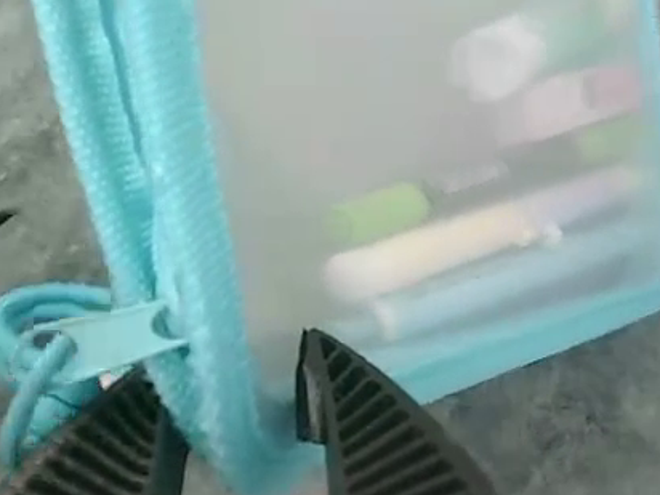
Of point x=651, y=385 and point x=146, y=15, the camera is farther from point x=651, y=385.
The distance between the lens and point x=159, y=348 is 11.2 centimetres.
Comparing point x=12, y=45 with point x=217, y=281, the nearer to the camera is point x=217, y=281.
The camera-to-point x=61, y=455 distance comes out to 9.5 centimetres.
